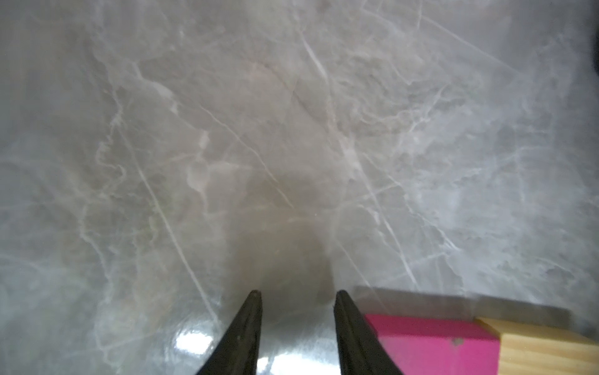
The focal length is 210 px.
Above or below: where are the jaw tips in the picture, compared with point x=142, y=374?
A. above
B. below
A.
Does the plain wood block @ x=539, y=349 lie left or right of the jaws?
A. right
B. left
A.
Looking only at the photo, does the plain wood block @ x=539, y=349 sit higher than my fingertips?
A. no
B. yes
A.
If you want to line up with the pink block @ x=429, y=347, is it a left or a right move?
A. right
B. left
A.
